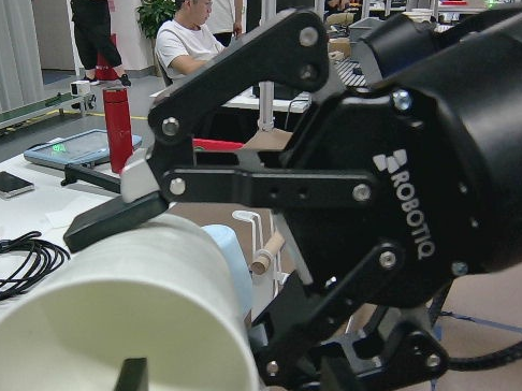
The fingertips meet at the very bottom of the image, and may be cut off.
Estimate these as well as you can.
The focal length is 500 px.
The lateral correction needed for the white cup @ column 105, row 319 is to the left.
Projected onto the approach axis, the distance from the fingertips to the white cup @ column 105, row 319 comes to 1.2 centimetres.
